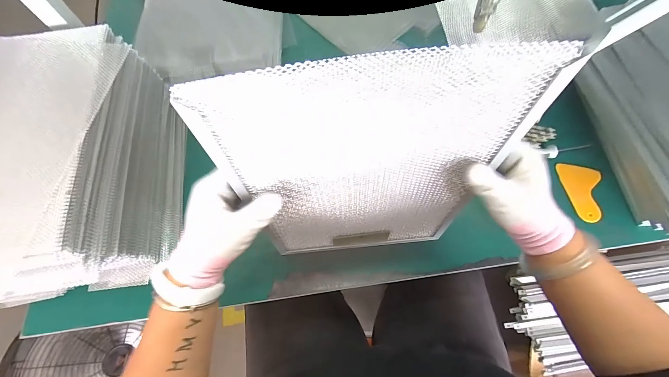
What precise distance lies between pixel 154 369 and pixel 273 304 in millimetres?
316

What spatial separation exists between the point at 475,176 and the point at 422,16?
0.501 m

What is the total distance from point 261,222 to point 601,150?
0.620 meters

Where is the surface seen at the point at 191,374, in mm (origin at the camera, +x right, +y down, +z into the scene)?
(-147, 192, 298)

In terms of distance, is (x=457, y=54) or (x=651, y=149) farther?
(x=651, y=149)

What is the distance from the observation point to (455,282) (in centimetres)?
58.8

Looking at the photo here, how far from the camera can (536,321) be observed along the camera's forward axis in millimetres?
556

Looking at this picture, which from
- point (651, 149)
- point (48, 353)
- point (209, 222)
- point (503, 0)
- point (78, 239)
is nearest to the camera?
point (209, 222)

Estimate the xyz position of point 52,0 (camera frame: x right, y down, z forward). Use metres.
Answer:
(-0.406, -0.271, 0.416)

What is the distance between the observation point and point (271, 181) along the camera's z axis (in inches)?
10.88

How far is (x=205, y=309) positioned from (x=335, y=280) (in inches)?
8.23

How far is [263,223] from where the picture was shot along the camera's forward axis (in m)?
0.269

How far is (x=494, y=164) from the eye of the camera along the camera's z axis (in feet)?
0.911

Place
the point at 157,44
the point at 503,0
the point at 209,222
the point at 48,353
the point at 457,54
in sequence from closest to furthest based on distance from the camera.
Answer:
the point at 457,54
the point at 209,222
the point at 157,44
the point at 503,0
the point at 48,353

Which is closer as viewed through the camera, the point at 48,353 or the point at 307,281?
the point at 307,281

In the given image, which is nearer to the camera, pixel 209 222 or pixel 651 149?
pixel 209 222

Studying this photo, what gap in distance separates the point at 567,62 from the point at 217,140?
0.784ft

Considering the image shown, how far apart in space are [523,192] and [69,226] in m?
0.463

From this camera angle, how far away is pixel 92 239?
1.080 feet

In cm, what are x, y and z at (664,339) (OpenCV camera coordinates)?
(31.4, 14.4, 27.4)

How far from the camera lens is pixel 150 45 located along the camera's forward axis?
21.36 inches

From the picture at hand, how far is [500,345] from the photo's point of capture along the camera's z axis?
56.8cm

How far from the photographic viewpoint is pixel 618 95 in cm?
44.9
